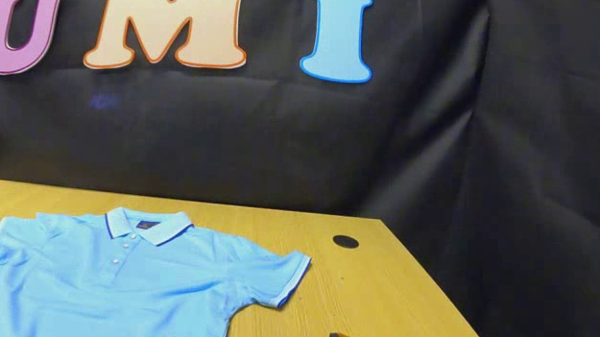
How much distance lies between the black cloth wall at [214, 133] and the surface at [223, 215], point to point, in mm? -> Approximately 199mm
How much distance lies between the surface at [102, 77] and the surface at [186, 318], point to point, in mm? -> Approximately 577mm
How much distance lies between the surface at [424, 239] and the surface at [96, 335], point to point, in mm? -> Approximately 858mm
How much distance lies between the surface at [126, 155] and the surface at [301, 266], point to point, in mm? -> Approximately 465mm
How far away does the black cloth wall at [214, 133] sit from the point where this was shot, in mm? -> Approximately 639mm
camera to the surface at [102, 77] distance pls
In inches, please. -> Approximately 21.3in
